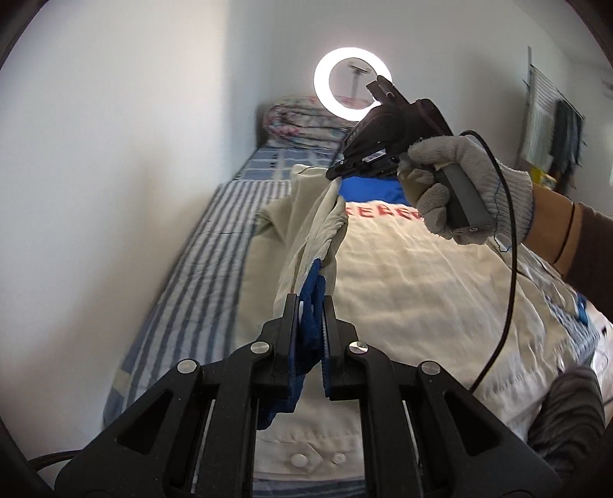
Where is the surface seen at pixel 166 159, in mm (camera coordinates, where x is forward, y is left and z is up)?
(360, 259, 154)

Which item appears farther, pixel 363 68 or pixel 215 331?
pixel 363 68

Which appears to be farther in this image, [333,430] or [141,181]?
[141,181]

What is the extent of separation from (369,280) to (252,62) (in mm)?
1108

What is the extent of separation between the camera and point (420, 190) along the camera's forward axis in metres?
0.218

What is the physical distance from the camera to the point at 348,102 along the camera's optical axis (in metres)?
0.718

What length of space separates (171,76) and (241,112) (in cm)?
56.4

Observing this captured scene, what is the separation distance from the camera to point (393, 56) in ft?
4.370

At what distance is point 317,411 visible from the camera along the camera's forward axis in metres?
0.192

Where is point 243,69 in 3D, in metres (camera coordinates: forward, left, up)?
(0.756, 0.263, 0.711)

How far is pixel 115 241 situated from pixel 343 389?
12.60 inches

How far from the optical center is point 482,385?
0.598ft

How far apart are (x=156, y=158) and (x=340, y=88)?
676 millimetres

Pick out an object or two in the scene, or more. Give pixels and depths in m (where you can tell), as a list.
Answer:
- white wall (95, 152)
- rolled floral quilt (299, 123): 1.193 m
- striped bed sheet (199, 268): 0.387 m
- lit ring light (351, 82)

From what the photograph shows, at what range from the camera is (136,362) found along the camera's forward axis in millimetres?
212

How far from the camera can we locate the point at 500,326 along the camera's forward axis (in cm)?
24.5

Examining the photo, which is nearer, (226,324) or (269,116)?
(226,324)

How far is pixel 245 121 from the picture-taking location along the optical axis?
2.961ft
